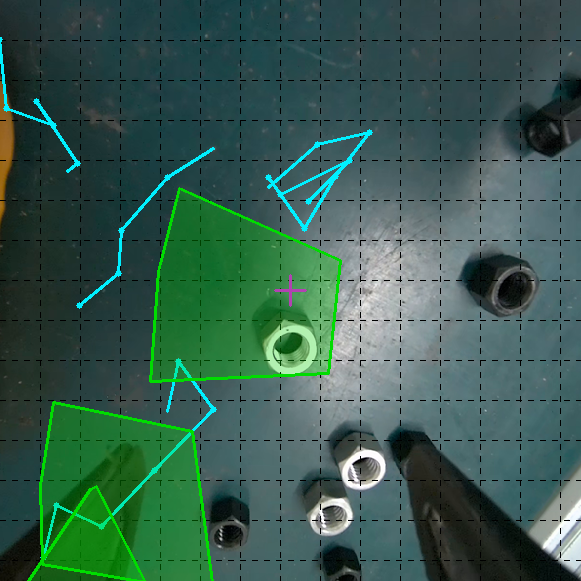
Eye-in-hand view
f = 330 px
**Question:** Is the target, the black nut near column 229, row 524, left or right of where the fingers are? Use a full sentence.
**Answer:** Relative to the end effector, the black nut near column 229, row 524 falls on the left.

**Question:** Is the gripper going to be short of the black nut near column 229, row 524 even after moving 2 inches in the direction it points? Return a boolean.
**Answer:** false

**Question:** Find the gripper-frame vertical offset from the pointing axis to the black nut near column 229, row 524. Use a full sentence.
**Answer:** Relative to where the jaws point in the wrist view, the black nut near column 229, row 524 is 3.6 inches down.

